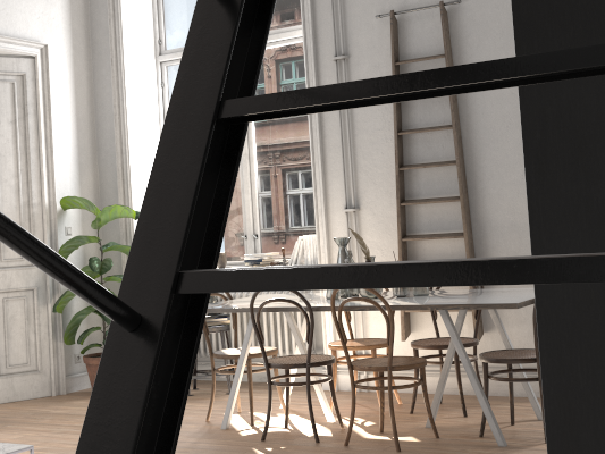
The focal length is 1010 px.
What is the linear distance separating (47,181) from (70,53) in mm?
1185

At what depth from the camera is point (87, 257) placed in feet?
28.5

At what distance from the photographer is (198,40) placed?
1.36 metres

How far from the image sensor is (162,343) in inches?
47.3

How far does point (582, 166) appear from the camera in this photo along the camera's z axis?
1.68m

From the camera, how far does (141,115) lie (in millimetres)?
8846

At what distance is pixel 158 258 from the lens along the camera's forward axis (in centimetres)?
121

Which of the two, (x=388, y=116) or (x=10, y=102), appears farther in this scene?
(x=10, y=102)

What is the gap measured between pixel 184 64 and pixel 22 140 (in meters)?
7.15

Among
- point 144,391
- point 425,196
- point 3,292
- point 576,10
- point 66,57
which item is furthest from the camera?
point 66,57

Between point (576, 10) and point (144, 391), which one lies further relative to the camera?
point (576, 10)

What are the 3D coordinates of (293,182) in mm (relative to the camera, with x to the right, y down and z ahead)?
(-79, -378, 8475)

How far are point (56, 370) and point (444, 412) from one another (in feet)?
11.0

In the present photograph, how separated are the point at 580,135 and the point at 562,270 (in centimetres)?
76

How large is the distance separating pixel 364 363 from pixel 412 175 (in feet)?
6.64

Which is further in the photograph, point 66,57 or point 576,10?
point 66,57

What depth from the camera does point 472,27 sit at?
715 centimetres

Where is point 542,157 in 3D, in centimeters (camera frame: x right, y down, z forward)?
(40, -12, 171)

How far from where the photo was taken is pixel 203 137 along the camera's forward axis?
1.27 metres

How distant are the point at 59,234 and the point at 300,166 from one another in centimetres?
210

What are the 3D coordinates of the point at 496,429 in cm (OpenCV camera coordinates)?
(104, 109, 558)

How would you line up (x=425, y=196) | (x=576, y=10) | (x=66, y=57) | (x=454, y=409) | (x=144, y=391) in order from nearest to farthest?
(x=144, y=391)
(x=576, y=10)
(x=454, y=409)
(x=425, y=196)
(x=66, y=57)

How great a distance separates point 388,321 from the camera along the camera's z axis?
5.57 m
